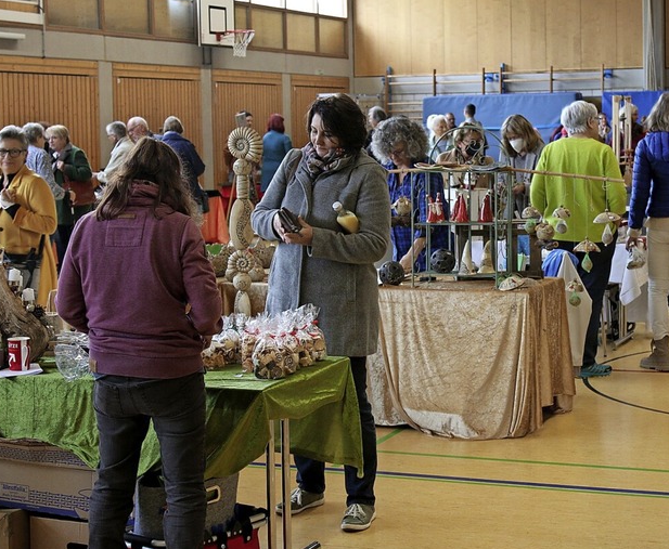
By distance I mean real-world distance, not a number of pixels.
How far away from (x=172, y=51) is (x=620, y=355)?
8940 millimetres

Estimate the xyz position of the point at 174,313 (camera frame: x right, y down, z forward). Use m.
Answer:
(-0.37, 0.09, 2.43)

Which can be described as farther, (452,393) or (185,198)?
(452,393)

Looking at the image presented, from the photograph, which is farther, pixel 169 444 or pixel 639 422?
pixel 639 422

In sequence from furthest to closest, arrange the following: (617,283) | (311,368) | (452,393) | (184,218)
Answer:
(617,283) → (452,393) → (311,368) → (184,218)

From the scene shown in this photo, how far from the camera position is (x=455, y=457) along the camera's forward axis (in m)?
4.27

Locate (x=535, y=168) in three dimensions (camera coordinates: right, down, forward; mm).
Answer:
(1209, -640, 6436)

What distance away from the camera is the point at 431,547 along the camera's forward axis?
3.22m

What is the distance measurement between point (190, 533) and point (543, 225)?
2.84m

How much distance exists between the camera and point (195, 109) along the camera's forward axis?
14.3 meters

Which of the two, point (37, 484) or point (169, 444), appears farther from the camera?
point (37, 484)

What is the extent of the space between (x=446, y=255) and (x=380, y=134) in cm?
71

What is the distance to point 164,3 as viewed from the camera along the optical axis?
540 inches

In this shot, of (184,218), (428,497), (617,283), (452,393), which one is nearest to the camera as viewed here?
(184,218)

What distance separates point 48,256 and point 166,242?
10.5 feet

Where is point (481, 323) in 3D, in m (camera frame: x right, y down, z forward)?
(0.62, 0.20, 4.48)

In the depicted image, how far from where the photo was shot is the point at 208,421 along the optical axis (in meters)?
2.72

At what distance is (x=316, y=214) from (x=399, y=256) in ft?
6.42

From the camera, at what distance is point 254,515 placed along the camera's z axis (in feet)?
9.33

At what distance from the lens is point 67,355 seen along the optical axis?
2762mm

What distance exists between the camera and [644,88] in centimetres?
1471

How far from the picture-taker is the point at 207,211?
9952 millimetres

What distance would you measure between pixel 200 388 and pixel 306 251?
86cm
